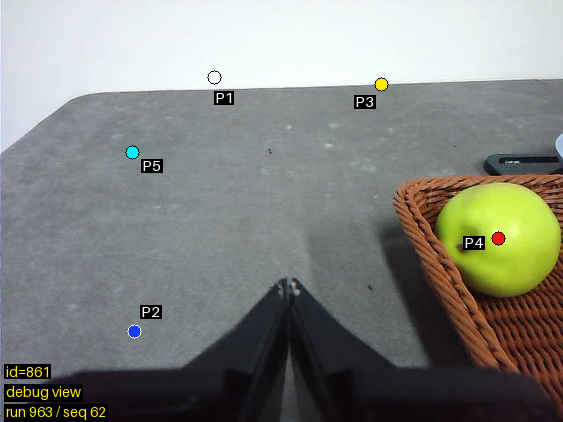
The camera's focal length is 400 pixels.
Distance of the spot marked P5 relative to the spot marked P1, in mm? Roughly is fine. 284 mm.
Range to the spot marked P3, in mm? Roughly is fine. 754 mm.
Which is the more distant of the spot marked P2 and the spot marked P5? The spot marked P5.
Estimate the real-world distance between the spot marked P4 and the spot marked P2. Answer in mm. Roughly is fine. 234 mm.
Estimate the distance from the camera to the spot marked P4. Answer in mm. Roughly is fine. 229 mm.
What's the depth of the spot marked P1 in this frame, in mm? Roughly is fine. 726 mm.
